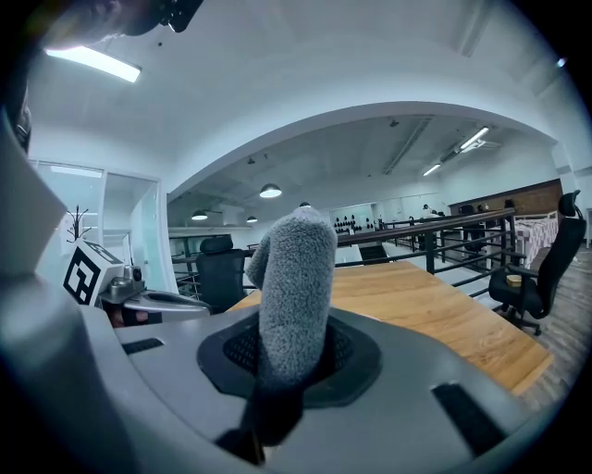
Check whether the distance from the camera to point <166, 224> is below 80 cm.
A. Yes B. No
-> B.
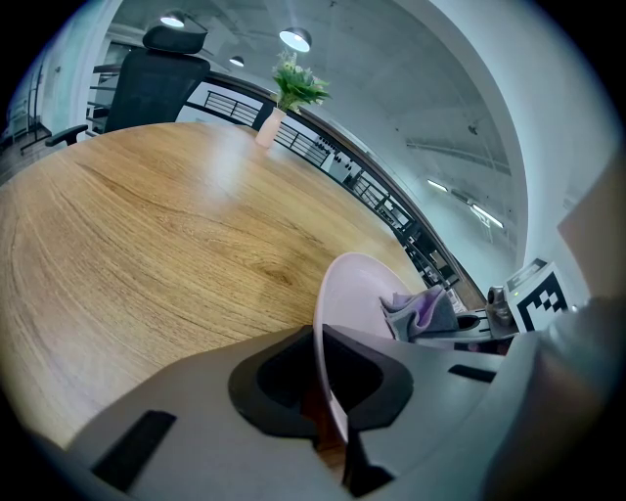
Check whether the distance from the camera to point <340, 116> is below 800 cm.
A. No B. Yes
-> B.
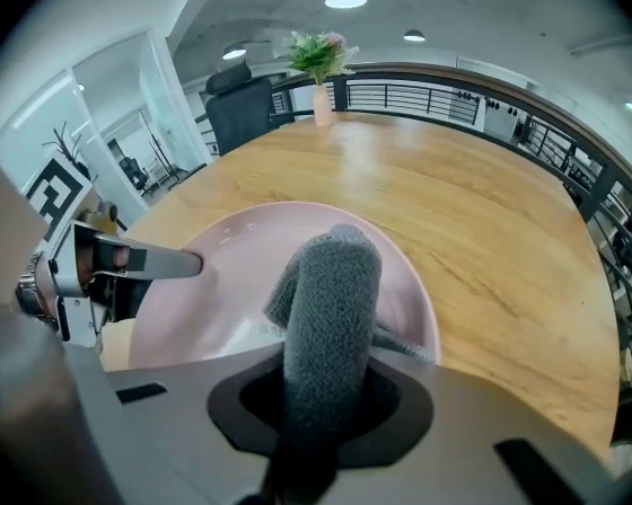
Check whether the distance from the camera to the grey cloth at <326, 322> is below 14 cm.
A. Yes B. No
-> A.
